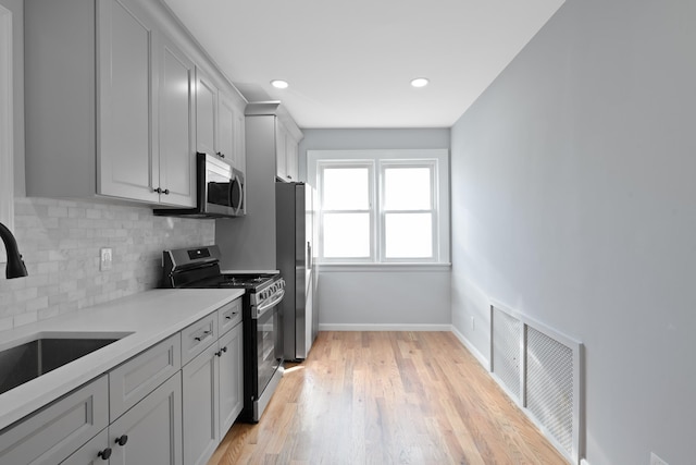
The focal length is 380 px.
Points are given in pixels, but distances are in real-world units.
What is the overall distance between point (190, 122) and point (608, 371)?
8.67ft

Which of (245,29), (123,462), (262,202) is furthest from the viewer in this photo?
(262,202)

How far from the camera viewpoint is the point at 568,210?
2066mm

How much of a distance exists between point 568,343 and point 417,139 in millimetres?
3153

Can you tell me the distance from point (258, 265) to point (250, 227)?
1.16 ft

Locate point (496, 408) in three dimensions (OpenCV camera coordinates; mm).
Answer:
(1028, 1220, 2639)

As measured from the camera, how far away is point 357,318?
464 centimetres

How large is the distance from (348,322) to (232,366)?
8.16 ft

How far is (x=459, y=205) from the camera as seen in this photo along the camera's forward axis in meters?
4.24

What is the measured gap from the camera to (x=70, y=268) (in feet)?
5.87

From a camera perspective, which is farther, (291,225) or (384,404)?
(291,225)

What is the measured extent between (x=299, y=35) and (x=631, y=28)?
1.77 m

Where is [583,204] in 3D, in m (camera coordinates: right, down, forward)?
(1.19, -0.14, 1.93)

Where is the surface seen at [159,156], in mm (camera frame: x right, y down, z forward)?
(-1009, -407, 2037)

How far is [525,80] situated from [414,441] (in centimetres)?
242

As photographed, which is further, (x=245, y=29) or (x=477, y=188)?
(x=477, y=188)

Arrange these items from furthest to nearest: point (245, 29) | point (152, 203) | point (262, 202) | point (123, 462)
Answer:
point (262, 202) → point (245, 29) → point (152, 203) → point (123, 462)

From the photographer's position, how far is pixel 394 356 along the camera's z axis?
3.71m

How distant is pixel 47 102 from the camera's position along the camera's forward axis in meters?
1.57

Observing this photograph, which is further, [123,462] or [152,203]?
[152,203]

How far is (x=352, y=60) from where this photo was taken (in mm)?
2799

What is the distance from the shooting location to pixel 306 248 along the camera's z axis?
3.64 m

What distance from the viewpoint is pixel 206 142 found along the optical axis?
8.64ft
